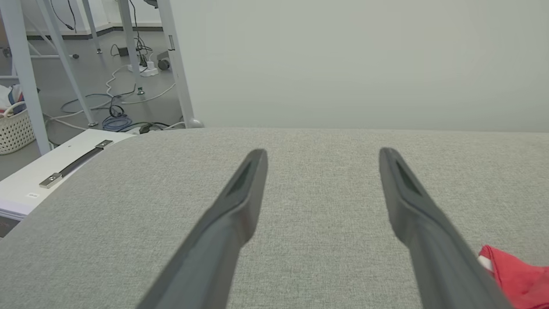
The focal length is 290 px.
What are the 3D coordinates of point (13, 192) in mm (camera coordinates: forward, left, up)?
(687, 581, -85)

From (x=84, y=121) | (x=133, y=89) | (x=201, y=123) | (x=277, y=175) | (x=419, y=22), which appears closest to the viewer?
(x=277, y=175)

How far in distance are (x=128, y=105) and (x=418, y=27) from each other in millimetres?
1400

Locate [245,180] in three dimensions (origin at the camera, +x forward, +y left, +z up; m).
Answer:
(0.089, 0.009, -0.008)

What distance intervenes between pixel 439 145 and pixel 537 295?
274 mm

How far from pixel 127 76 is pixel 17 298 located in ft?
5.98

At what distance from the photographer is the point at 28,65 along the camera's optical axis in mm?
905

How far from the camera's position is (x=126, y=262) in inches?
11.06

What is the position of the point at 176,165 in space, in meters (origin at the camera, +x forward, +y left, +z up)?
(0.407, 0.133, -0.014)

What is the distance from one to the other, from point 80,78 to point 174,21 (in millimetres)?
1556

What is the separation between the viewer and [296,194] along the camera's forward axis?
33.2 centimetres

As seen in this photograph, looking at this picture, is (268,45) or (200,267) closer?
(200,267)

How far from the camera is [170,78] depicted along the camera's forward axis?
1791mm

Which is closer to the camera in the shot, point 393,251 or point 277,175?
point 393,251

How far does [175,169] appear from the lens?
0.40 metres

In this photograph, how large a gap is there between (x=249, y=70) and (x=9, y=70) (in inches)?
82.47

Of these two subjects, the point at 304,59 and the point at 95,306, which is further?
the point at 304,59

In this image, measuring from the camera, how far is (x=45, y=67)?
210.1cm

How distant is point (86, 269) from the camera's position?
280 mm

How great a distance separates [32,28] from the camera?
243.6cm

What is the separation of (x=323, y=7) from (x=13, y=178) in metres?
0.82

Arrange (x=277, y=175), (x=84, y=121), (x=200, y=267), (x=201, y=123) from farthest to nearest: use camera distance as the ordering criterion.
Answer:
(x=84, y=121) > (x=201, y=123) > (x=277, y=175) > (x=200, y=267)

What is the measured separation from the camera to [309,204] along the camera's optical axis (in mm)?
316
